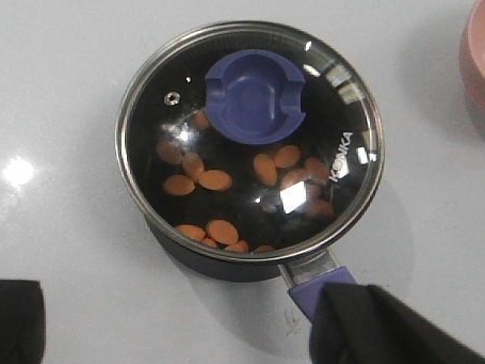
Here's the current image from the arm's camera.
Question: I'd like to know the width of the lid at pixel (251, 130). Measure in cm. Round it.
Answer: 17

Question: Give me the depth of the lid at pixel (251, 130). Measure in cm. Round it.
Answer: 29

